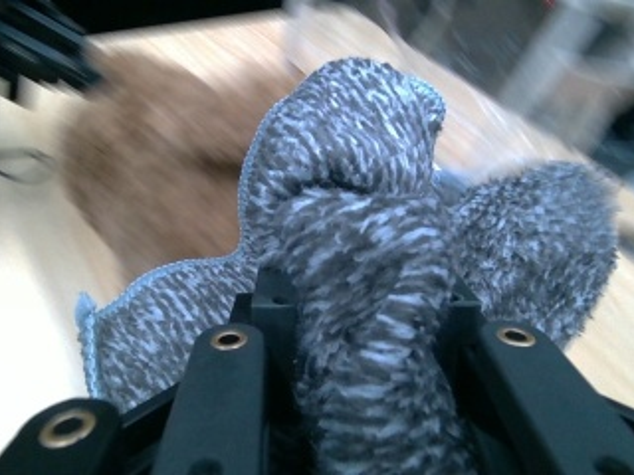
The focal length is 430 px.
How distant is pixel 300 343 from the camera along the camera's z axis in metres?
0.083

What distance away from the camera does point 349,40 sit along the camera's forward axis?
0.607m

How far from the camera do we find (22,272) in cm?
28.8

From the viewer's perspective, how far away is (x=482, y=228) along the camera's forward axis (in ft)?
0.411

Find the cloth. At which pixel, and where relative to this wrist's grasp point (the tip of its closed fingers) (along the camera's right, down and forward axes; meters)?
(355,169), offset (0.002, -0.022, -0.017)

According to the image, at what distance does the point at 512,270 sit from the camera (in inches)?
4.70

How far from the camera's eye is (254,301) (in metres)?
0.082

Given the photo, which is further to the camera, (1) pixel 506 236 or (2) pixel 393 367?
(1) pixel 506 236

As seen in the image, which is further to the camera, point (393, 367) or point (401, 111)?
point (401, 111)

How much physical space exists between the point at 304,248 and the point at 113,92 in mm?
242

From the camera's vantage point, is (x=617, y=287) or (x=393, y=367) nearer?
(x=393, y=367)

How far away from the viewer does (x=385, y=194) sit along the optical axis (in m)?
0.095

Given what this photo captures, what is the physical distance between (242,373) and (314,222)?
1.43 inches

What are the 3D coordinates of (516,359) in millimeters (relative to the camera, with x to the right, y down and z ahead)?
(31, 19, 68)

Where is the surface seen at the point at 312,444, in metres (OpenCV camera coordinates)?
(-0.001, 0.037, 0.076)

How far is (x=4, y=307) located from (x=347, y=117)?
275mm

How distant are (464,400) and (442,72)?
58.9 centimetres

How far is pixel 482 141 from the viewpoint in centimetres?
48.9
